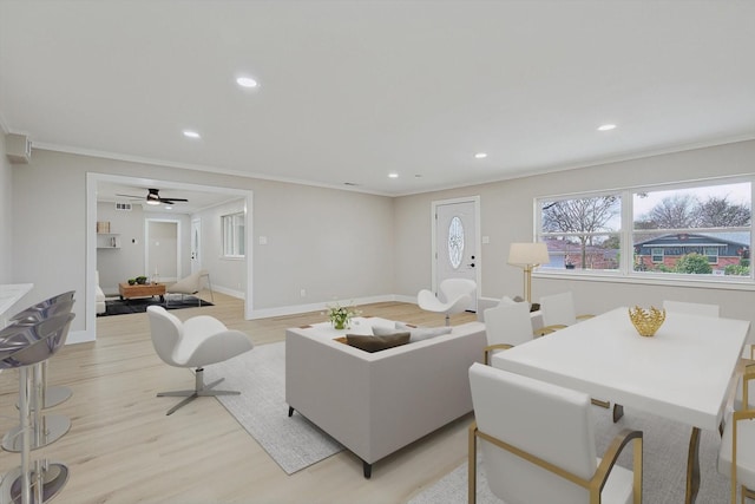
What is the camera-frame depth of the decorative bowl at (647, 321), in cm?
190.3
